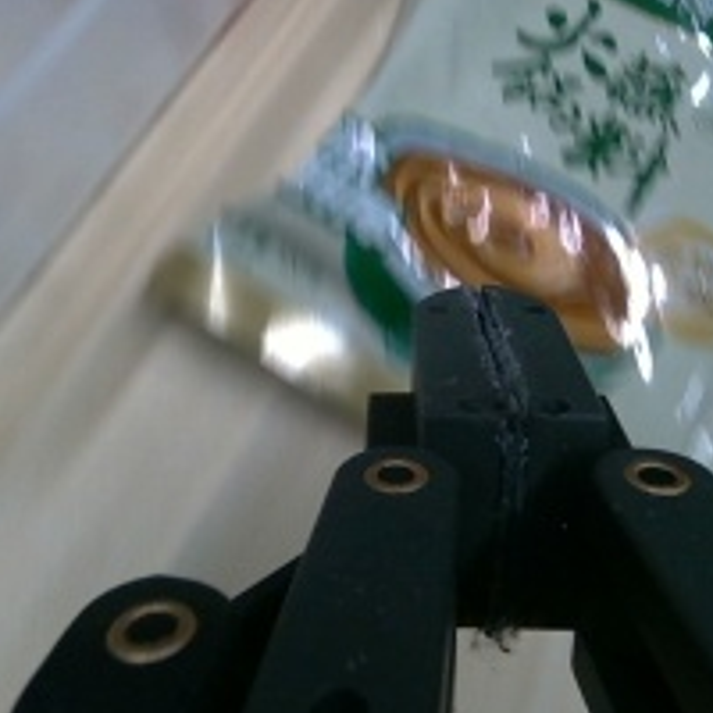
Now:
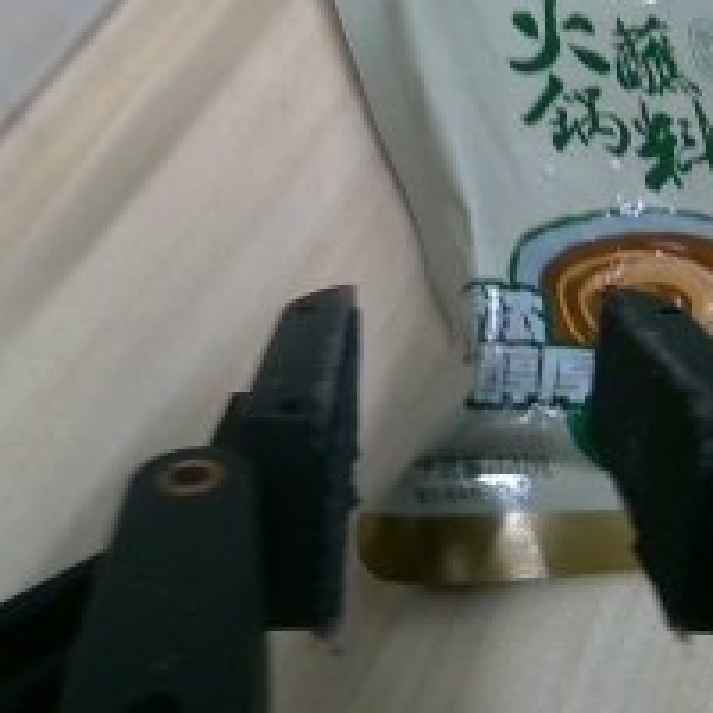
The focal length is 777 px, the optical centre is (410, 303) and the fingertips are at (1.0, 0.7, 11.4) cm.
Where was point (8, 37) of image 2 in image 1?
[32, 200]
